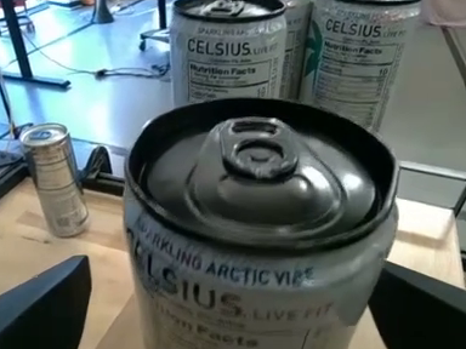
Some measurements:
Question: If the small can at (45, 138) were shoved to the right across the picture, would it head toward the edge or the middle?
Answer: The middle.

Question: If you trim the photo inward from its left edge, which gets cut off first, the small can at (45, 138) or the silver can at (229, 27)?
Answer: The small can.

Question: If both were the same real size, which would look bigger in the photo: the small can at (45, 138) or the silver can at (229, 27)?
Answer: The silver can.

